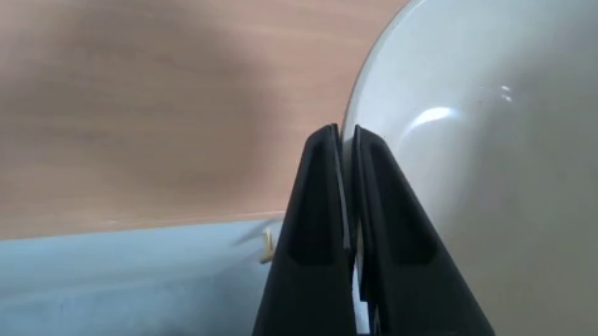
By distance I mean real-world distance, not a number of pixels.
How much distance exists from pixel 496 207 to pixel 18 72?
284 millimetres

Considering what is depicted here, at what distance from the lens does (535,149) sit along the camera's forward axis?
17.7 cm

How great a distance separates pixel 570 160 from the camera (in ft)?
0.563

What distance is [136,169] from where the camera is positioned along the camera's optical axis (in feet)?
0.893

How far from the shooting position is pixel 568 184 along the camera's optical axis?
0.562 feet

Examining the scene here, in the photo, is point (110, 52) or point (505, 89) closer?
point (505, 89)

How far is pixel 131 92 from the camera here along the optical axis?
0.930 feet

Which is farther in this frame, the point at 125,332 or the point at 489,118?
the point at 125,332

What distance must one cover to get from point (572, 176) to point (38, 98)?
0.297 meters

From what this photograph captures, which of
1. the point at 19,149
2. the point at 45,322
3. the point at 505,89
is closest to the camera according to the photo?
the point at 505,89

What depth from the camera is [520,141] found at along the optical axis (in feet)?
0.584

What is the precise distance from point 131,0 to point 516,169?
0.274 metres

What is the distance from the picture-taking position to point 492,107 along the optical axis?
17.9 cm

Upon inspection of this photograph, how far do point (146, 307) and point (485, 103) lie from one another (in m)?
0.917

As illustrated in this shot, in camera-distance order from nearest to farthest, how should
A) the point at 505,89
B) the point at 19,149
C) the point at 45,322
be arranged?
the point at 505,89 < the point at 19,149 < the point at 45,322

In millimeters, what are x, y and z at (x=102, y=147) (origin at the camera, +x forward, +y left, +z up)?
(268, 126, 13)

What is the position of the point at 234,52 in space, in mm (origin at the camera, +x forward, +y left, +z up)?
(317, 49, 89)

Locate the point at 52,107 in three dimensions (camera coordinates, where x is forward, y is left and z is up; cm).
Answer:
(26.3, 15.5, 3.8)

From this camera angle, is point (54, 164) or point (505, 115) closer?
point (505, 115)

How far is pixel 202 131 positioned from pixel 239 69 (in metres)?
0.059

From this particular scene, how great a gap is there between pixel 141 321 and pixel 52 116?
769mm

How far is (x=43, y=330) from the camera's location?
83.2 cm

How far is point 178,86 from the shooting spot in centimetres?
29.6
